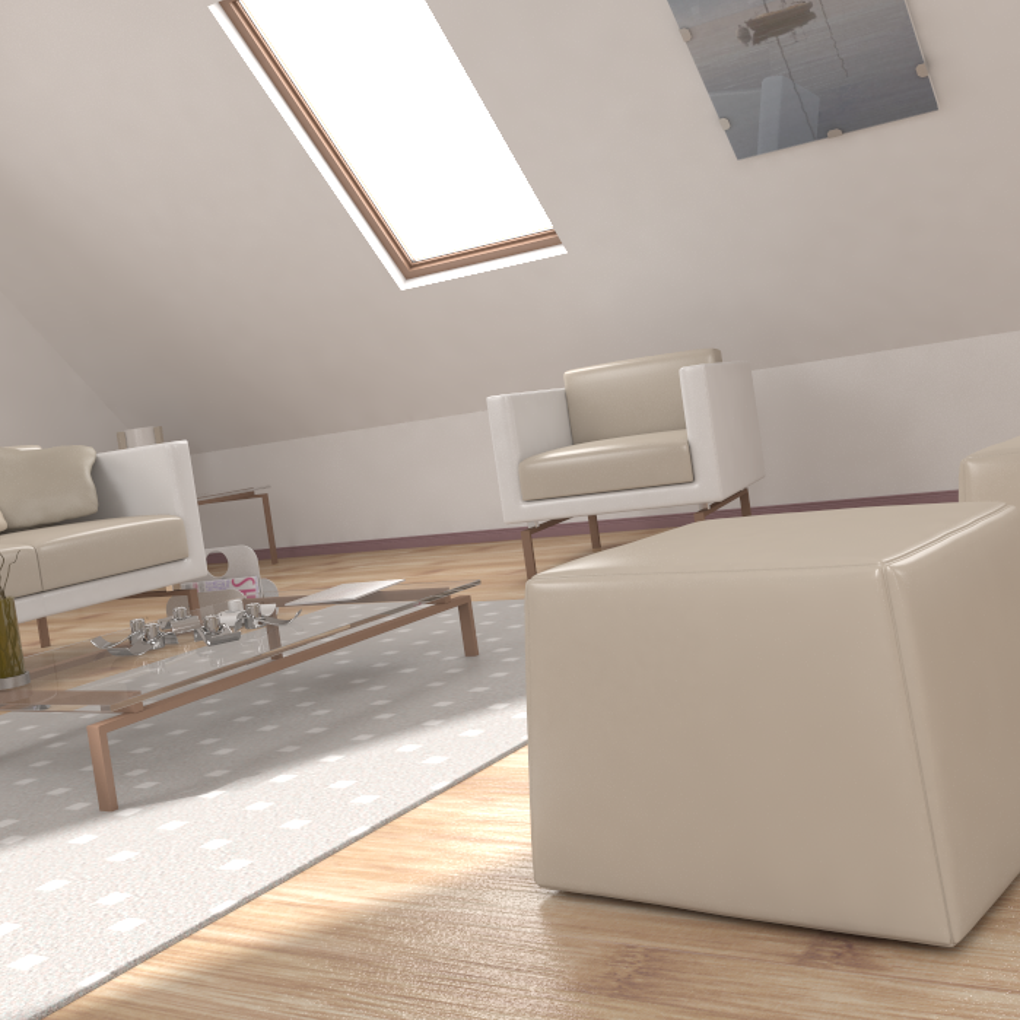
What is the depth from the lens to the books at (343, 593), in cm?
321.4
